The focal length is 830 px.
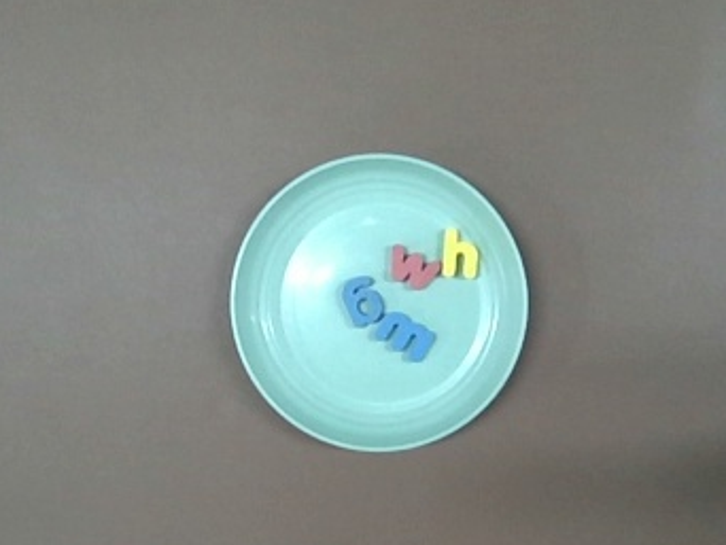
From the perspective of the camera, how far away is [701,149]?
1.883 ft

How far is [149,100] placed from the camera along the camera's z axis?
59.3cm

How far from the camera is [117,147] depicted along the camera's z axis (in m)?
0.593

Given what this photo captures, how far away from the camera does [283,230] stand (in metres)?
0.573

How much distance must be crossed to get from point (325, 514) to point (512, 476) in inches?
5.40

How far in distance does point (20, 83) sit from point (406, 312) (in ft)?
1.023

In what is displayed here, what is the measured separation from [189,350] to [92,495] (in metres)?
0.128

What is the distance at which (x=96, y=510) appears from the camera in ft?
1.925

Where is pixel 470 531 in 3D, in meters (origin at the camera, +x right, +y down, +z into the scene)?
(0.077, 0.186, 0.573)

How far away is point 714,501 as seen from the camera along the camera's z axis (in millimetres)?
566

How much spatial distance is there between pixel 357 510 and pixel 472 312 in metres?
0.164

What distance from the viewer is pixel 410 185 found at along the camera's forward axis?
571 mm

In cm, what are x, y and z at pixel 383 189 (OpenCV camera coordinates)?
(1.4, -5.5, 57.5)

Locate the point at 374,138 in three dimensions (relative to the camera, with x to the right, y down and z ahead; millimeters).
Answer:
(9, -91, 585)

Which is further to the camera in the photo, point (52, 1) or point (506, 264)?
point (52, 1)

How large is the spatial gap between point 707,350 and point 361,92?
0.992 feet

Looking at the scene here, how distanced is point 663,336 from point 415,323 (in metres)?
0.176

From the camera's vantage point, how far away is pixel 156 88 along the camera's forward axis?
0.593m

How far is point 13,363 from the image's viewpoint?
0.592m
